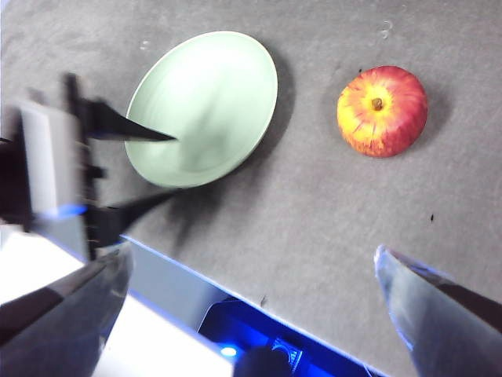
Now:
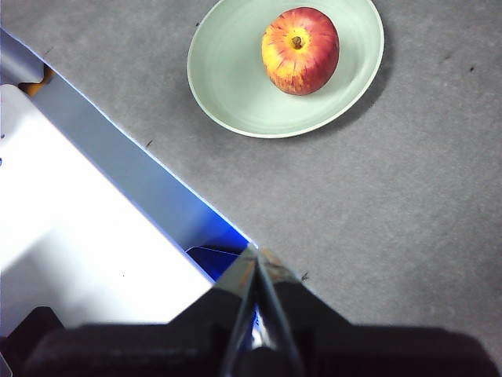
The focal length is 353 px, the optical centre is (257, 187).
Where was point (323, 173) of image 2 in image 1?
[259, 201]
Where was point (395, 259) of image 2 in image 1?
[337, 260]
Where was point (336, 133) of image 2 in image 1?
[262, 162]
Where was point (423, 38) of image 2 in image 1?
[313, 58]
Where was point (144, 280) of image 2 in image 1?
[127, 346]
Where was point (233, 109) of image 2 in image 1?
[173, 168]
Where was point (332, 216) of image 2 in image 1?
[275, 237]
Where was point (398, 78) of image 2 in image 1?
[301, 98]
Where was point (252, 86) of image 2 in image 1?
[184, 143]
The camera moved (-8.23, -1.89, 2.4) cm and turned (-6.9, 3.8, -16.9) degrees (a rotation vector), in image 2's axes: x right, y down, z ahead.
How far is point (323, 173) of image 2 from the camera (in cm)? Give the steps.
In image 1: (259, 201)
Lens distortion: small
Corrected for the turn = (259, 201) rotated by (6.9, -3.8, 16.9) degrees = (238, 156)
Shift in x = 238 - 323 = -85 px
Pixels from centre = 238 - 257 = -19 px
Depth = (focal length * move right - pixels from centre * move ahead) / shift = (353 * (-8.23) - (-19) * 2.4) / (-85) = (-2905.19 - (-45.6)) / (-85) = -2859.59 / (-85) = 33.6 cm
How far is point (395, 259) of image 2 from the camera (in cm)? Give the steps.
In image 1: (337, 260)
Lens distortion: small
Corrected for the turn = (337, 260) rotated by (6.9, -3.8, 16.9) degrees = (294, 233)
Shift in x = 294 - 395 = -101 px
Pixels from centre = 294 - 257 = 37 px
Depth = (focal length * move right - pixels from centre * move ahead) / shift = (353 * (-8.23) - 37 * 2.4) / (-101) = (-2905.19 - 88.8) / (-101) = -2993.99 / (-101) = 29.6 cm
